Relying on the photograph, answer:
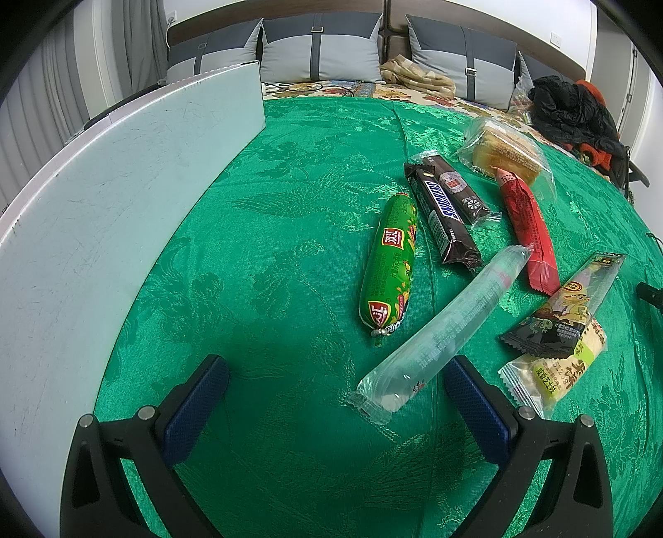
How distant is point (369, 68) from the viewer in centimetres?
80.4

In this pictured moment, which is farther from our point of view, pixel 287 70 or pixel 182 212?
pixel 287 70

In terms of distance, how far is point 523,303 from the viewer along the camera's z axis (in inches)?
5.14

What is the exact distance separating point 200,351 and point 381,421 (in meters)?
0.094

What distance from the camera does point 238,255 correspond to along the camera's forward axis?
153 millimetres

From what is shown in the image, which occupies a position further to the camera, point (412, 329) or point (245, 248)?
point (245, 248)

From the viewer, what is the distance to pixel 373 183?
20.0 centimetres

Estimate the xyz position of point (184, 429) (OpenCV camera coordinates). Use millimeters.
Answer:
(-51, 50, 66)

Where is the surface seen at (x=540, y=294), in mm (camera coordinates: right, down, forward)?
(141, 7, 134)

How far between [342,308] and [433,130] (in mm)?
308

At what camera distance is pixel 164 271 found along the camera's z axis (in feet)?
0.479

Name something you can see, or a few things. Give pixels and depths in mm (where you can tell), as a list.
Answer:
- white board [104, 199]
- green brocade cloth [290, 232]: 165 mm
- red stick pack [531, 232]: 145 mm
- dark brown wafer pack [456, 182]: 182 mm
- black-and-yellow cartoon pack [568, 306]
- wrapped cake slice [506, 153]: 186 mm

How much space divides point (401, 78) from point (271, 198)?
3.509 feet

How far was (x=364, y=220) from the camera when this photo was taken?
17.1 centimetres

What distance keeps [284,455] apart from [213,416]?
0.037 metres

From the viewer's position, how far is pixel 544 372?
9.1 cm

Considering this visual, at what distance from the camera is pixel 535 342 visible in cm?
10.3

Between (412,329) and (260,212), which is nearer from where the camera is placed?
(412,329)
